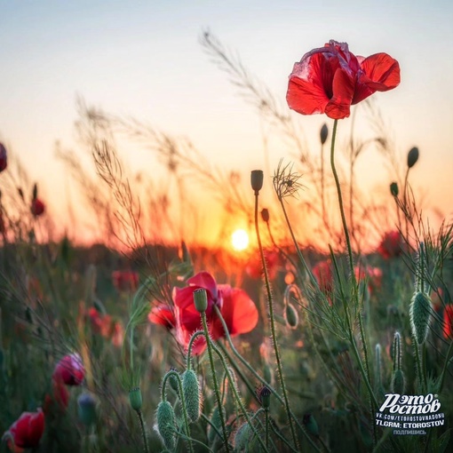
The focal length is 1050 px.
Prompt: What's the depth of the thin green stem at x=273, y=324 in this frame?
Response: 55.2 cm.

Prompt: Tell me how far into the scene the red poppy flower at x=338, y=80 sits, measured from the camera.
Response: 56.2 cm.

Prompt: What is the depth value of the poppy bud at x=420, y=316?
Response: 54.8 cm.

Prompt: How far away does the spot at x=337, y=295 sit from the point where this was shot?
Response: 54.9 cm.

